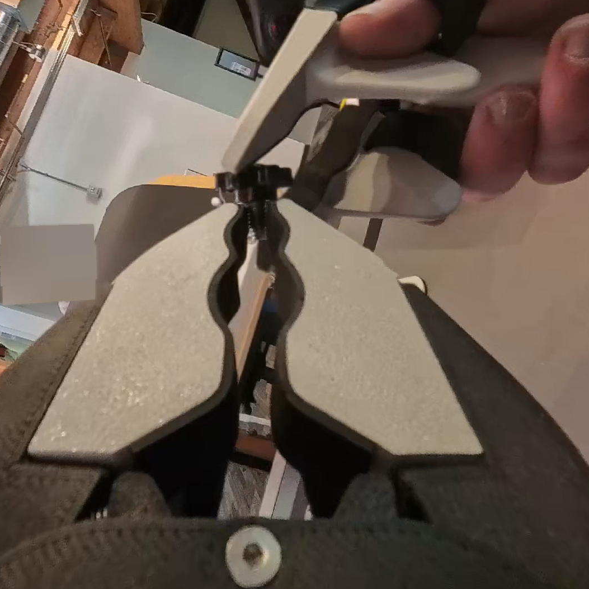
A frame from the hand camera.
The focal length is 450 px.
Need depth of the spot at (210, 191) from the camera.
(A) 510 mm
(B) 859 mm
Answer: A
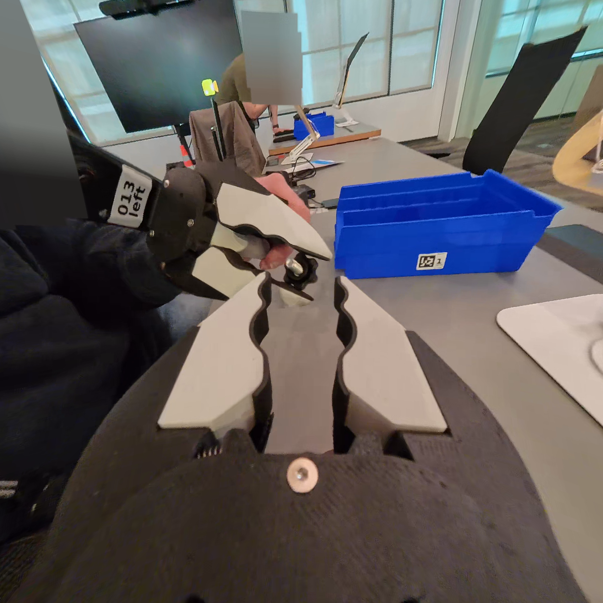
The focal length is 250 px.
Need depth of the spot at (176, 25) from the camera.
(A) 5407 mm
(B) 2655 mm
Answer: B
